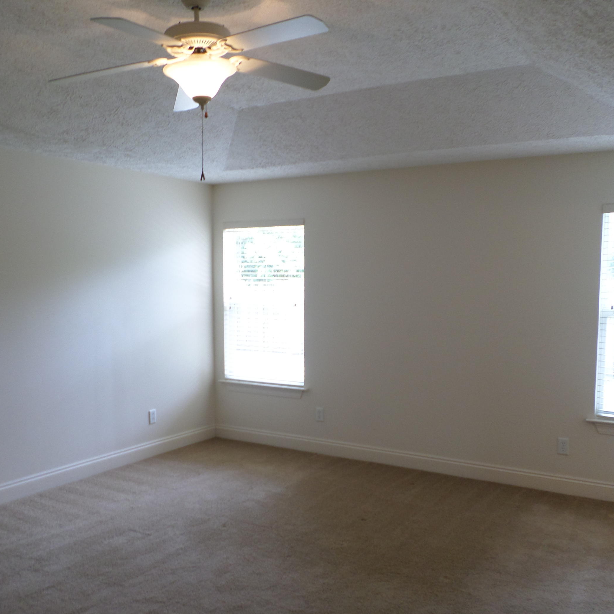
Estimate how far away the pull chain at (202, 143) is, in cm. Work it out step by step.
Opposite edges: (204, 104), (202, 181)
Real size ≈ 32.6 cm
Apparent size = sqrt((204 - 202)^2 + (181 - 104)^2) = 77 px
Focal length ≈ 640 px
Distance from the camera = focal length * real size / apparent size = 640 * 32.6 / 77 = 271.0 cm
